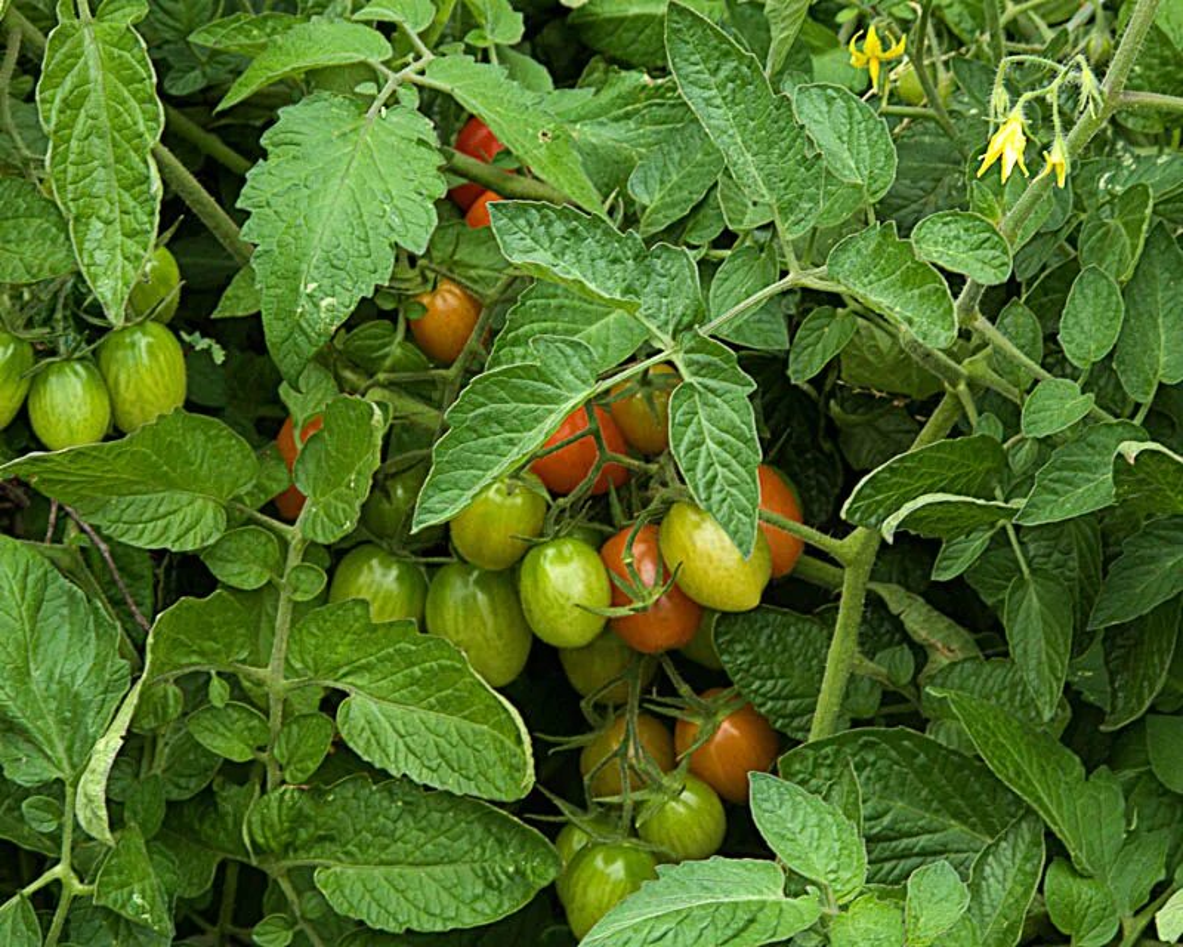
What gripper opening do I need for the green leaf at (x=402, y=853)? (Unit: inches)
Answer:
Around 1.7 in, I'd say.
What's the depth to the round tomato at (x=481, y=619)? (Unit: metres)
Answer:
Maybe 0.776 m.
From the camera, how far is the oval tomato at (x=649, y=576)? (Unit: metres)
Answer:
Roughly 0.767 m.
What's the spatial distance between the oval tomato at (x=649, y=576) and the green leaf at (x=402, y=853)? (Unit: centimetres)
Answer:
Around 11.5 cm, point to point.
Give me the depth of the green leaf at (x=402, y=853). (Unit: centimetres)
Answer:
It's 74.0 cm away.
